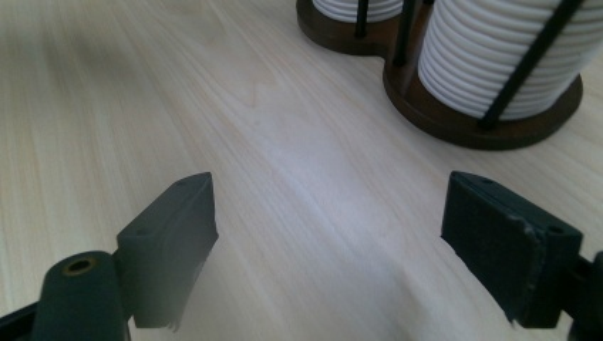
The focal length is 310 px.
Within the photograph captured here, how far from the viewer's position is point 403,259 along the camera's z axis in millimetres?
136

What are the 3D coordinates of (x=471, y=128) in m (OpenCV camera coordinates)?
(0.089, -0.022, 0.160)

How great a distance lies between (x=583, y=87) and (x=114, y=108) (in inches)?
11.55

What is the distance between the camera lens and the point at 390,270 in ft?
0.440

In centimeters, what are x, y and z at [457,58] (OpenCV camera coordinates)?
(7.6, -5.4, 14.8)

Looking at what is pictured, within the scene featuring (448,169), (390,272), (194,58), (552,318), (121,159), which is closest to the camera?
(552,318)

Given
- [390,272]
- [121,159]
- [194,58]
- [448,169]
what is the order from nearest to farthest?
[390,272] < [448,169] < [121,159] < [194,58]

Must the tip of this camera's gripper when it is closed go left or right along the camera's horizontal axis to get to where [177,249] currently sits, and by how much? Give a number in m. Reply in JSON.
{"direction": "left", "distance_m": 0.038}

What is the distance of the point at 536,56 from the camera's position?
0.394 feet

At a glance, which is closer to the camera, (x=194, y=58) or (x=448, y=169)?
(x=448, y=169)

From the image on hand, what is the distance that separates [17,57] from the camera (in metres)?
0.248

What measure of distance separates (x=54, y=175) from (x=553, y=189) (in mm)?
268

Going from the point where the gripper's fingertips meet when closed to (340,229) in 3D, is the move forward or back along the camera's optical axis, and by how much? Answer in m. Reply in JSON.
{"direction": "forward", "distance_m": 0.034}

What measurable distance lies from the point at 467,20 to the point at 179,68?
0.605 feet

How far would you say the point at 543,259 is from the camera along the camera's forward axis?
63 millimetres

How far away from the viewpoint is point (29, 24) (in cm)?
27.4

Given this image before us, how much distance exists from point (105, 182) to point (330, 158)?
12.7 centimetres

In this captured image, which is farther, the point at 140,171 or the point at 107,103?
the point at 107,103

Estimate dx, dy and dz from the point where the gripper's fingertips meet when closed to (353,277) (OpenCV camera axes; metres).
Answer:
(0.014, 0.038, 0.022)

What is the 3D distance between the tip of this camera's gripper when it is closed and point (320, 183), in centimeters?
4.9

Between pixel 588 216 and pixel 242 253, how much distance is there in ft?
0.519

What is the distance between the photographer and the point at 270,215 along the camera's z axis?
154 mm

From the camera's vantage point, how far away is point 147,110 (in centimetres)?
20.3

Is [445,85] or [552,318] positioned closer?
[552,318]

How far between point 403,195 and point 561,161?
83 millimetres

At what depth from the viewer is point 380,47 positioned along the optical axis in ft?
0.676

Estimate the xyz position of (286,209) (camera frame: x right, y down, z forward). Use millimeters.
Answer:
(-7, 19, 155)
